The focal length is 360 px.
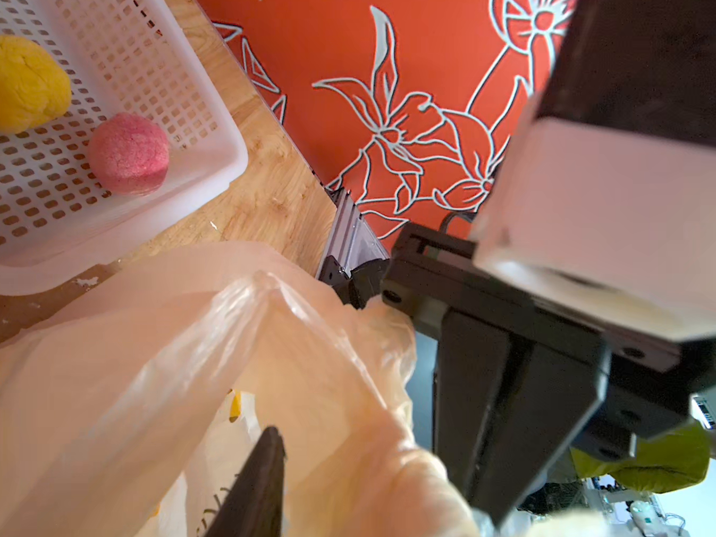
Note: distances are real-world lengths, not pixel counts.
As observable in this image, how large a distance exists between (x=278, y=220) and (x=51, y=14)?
34.3cm

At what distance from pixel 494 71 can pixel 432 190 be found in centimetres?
24.0

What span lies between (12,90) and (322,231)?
18.90 inches

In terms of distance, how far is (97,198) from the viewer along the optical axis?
1.022 feet

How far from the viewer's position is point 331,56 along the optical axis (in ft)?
2.115

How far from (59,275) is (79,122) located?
209 millimetres

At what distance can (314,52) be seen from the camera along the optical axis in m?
0.644

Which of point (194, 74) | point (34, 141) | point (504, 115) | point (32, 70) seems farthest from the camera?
point (504, 115)

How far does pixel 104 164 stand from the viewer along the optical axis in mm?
289

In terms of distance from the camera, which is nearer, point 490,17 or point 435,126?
point 490,17

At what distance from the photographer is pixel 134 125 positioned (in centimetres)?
29.7

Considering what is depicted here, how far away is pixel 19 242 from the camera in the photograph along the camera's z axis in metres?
0.253

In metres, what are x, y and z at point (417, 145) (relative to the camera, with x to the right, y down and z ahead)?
(0.120, -0.238, 0.730)

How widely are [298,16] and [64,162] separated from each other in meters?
0.488

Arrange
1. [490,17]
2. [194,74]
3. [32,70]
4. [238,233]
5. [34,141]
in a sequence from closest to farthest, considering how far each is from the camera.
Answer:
[32,70], [34,141], [194,74], [238,233], [490,17]

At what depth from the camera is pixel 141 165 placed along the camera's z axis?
0.981 feet

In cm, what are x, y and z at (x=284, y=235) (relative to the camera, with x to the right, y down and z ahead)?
(-11.9, -5.1, 56.2)

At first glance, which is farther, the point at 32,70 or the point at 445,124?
the point at 445,124

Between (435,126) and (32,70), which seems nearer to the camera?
(32,70)

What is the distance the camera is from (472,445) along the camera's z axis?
0.408 feet

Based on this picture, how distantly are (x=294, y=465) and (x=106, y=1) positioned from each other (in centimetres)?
42.0

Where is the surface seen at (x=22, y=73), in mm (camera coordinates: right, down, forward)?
(-242, -131, 231)

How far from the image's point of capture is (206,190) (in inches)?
11.95
